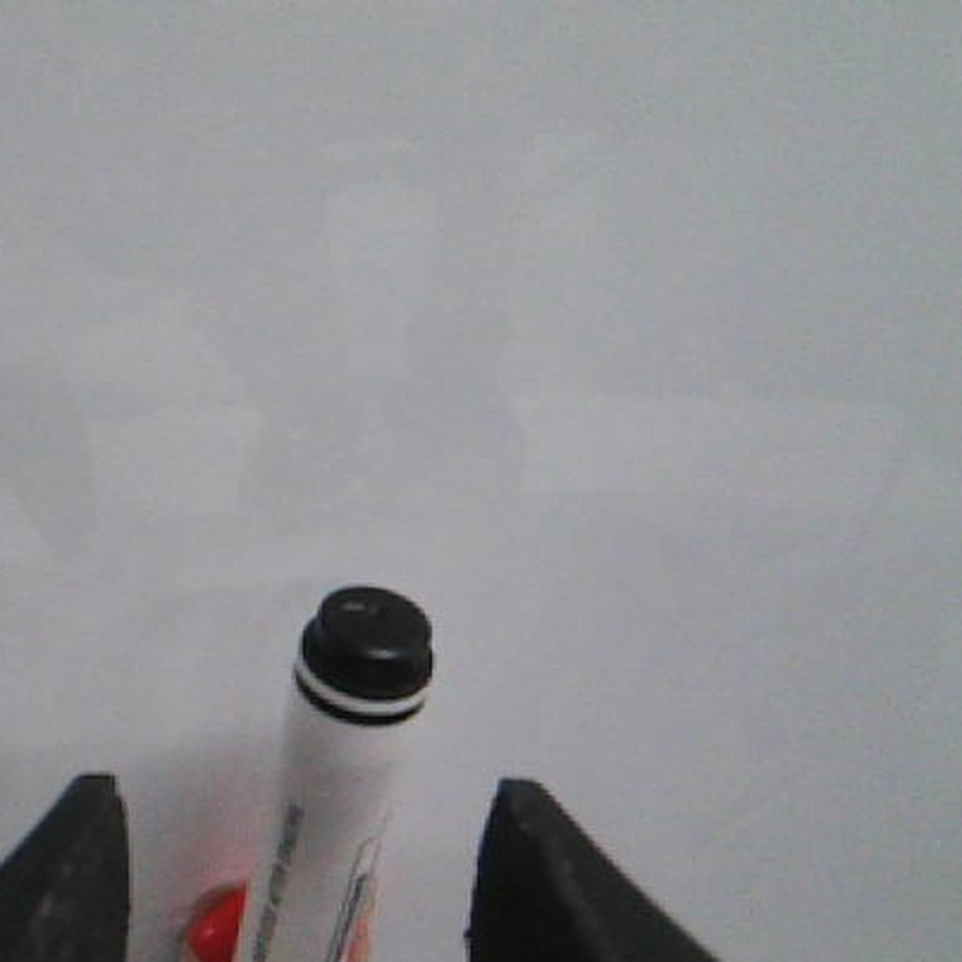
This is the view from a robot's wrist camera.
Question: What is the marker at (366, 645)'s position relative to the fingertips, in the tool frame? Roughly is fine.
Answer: 0.01 m to the right, 0.01 m up, 0.03 m forward

